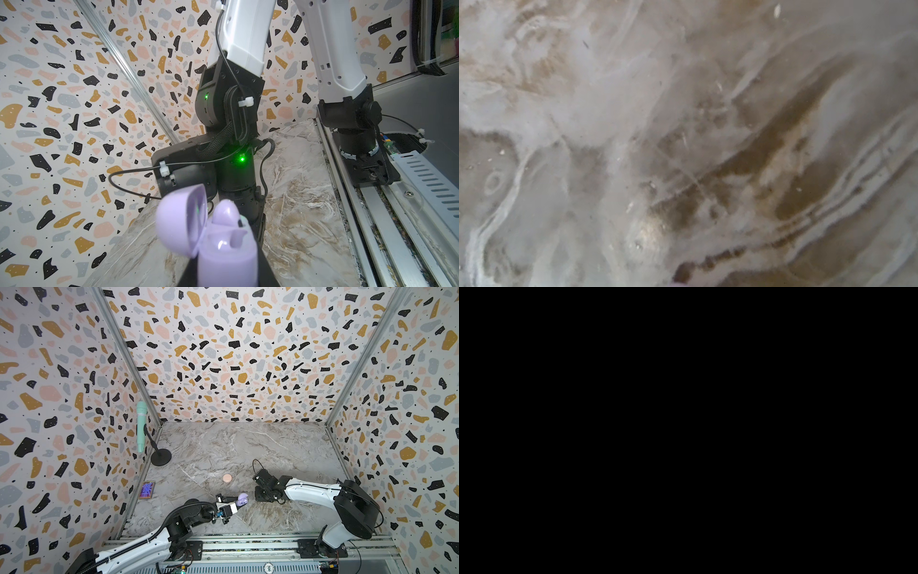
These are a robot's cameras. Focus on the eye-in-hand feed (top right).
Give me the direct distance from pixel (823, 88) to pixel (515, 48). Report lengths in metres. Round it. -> ~0.09 metres
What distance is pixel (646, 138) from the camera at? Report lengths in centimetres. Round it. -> ~11 centimetres
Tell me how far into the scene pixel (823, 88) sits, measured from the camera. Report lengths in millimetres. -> ~96 millimetres
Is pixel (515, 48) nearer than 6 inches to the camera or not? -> yes
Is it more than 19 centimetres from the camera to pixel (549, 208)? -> no
